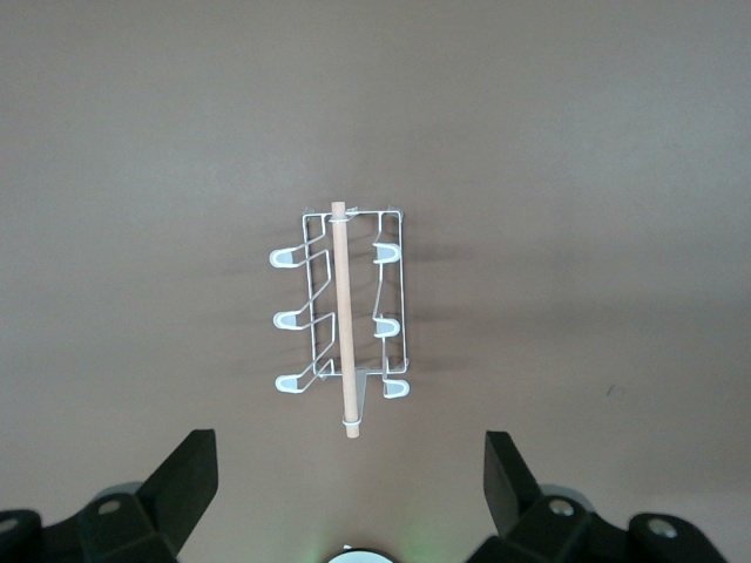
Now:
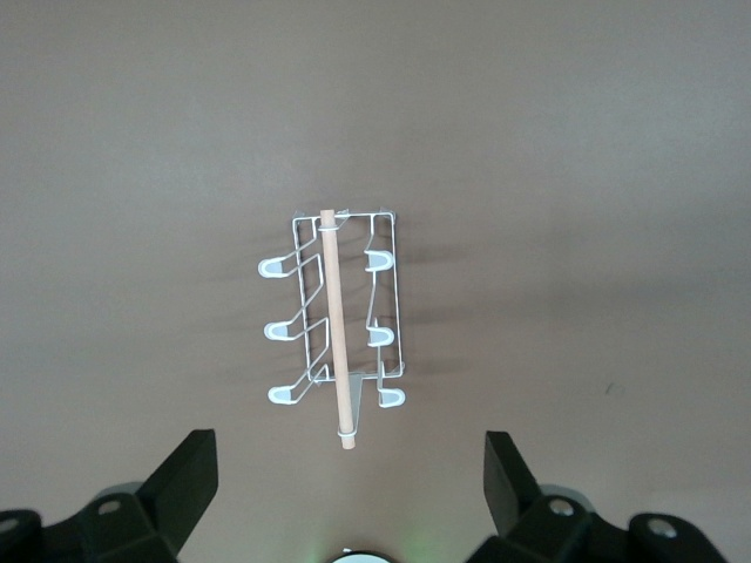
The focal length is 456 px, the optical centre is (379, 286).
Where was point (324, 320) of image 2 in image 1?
[330, 315]
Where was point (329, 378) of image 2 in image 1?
[334, 372]
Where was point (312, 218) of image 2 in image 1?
[322, 215]
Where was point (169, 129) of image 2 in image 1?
[185, 126]
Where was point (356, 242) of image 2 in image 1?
[363, 239]
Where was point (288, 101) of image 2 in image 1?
[301, 101]
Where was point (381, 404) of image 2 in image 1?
[386, 394]
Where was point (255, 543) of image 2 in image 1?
[256, 538]
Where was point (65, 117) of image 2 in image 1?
[85, 113]
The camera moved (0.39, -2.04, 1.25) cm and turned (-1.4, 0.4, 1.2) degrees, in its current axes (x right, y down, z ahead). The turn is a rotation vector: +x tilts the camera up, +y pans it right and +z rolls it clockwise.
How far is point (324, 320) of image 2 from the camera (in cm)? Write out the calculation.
In image 1: (330, 315)
Lens distortion: small
Corrected for the turn = (330, 315) rotated by (1.4, -0.4, -1.2) degrees = (327, 305)
Shift in y = 305 − 320 = -15 px
Pixels from centre = 305 − 286 = 19 px
Depth = (focal length × move down − pixels from centre × move ahead) ÷ shift = (456 × (-2.04) − 19 × 1.25) ÷ (-15) = (-930.24 − 23.75) ÷ (-15) = -953.99 ÷ (-15) = 63.6 cm
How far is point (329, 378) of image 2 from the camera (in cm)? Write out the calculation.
In image 1: (334, 372)
Lens distortion: small
Corrected for the turn = (334, 372) rotated by (1.4, -0.4, -1.2) degrees = (333, 362)
Shift in y = 362 − 378 = -16 px
Pixels from centre = 362 − 286 = 76 px
Depth = (focal length × move down − pixels from centre × move ahead) ÷ shift = (456 × (-2.04) − 76 × 1.25) ÷ (-16) = (-930.24 − 95) ÷ (-16) = -1025.24 ÷ (-16) = 64.1 cm
